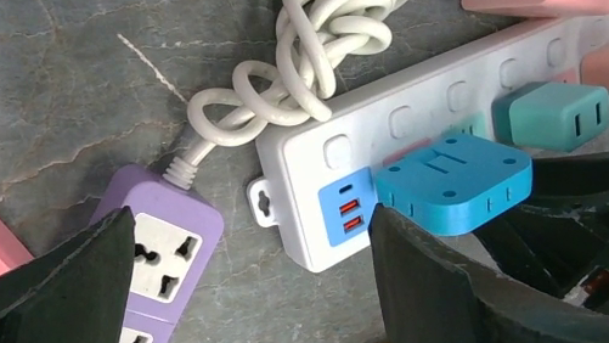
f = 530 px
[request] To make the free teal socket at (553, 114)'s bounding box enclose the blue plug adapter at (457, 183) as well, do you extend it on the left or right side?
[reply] Left
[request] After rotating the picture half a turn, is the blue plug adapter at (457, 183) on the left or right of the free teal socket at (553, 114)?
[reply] Right
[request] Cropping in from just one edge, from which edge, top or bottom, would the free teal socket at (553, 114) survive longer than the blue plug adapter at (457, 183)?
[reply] Bottom
